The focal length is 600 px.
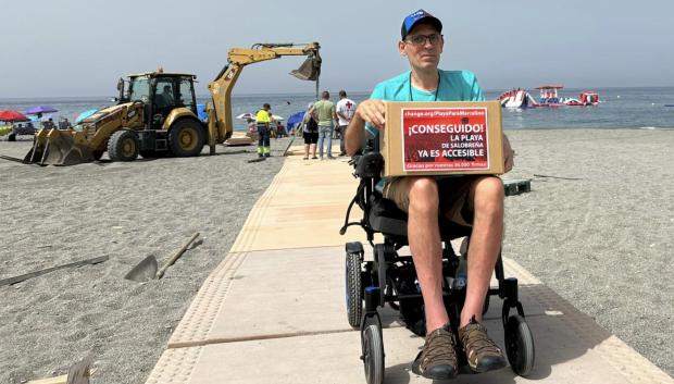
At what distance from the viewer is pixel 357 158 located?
9.66 feet

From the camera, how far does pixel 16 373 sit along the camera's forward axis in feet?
10.5

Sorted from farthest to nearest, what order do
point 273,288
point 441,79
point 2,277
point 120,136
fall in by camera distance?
point 120,136
point 2,277
point 273,288
point 441,79

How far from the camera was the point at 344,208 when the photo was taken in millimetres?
7242

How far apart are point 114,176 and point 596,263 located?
10.2 m

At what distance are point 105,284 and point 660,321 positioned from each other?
3.96m

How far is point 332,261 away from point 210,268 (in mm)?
1149

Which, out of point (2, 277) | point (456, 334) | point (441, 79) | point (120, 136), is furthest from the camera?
point (120, 136)

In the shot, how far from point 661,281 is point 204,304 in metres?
3.31

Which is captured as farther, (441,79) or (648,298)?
(648,298)

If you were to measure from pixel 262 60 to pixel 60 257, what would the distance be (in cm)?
1345

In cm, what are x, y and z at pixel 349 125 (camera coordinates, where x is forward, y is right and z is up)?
(289, 6, 32)

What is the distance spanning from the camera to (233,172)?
12.8 meters

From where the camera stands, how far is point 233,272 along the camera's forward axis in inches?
177

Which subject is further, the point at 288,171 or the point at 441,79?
the point at 288,171

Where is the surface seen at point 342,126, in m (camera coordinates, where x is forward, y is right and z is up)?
(14.99, 0.15, 1.64)

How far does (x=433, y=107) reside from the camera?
2578 millimetres

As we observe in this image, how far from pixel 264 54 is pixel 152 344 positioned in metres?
15.7

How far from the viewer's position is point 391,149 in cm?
255

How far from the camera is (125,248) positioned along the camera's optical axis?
5.95 meters

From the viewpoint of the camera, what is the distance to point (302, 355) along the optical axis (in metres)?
2.87

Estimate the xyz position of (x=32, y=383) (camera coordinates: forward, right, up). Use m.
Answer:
(2.61, -1.33, -0.83)

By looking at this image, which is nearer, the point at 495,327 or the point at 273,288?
the point at 495,327
